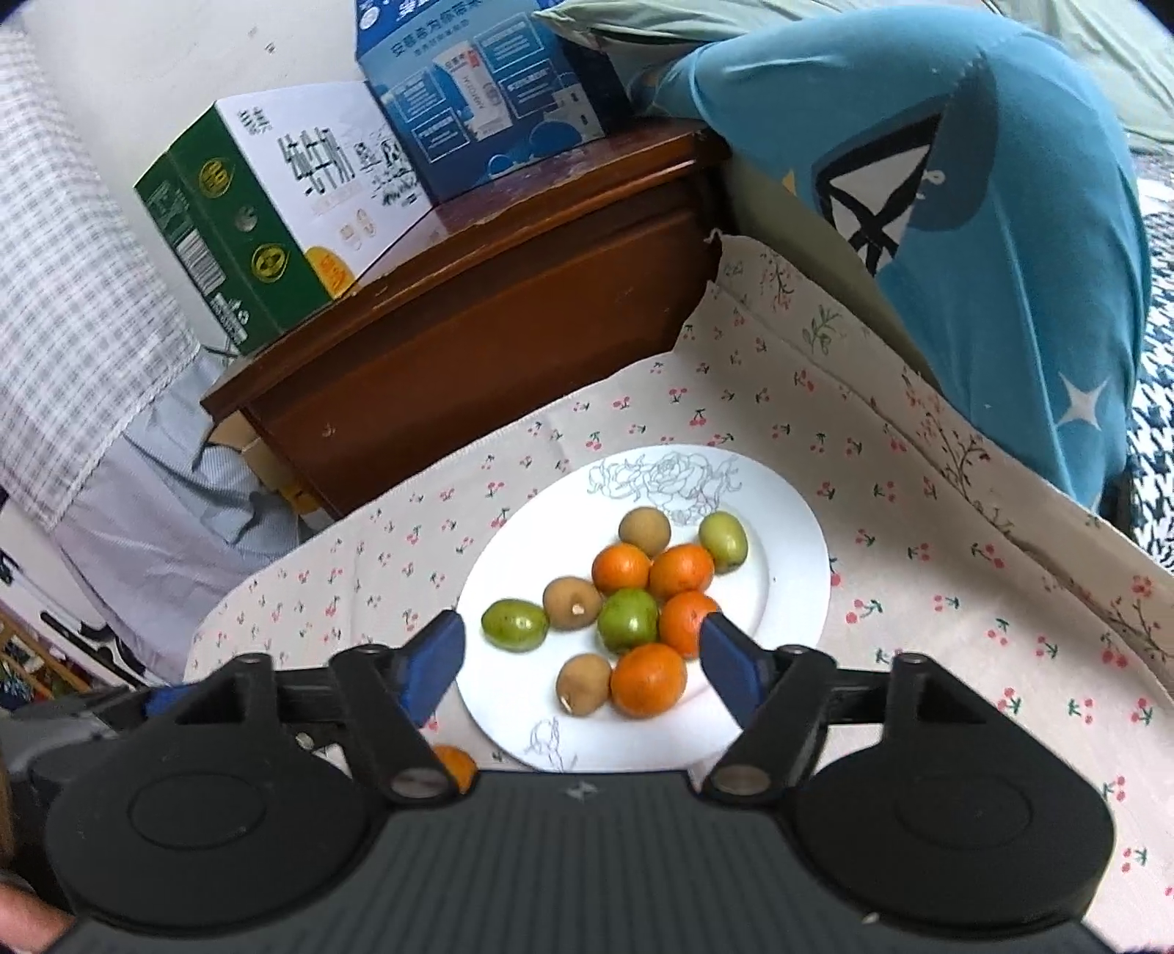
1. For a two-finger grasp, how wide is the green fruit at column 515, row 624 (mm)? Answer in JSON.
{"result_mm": 35}
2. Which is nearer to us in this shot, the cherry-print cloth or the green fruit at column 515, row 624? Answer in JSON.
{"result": "cherry-print cloth"}
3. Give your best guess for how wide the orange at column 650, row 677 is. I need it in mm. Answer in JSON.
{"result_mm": 32}
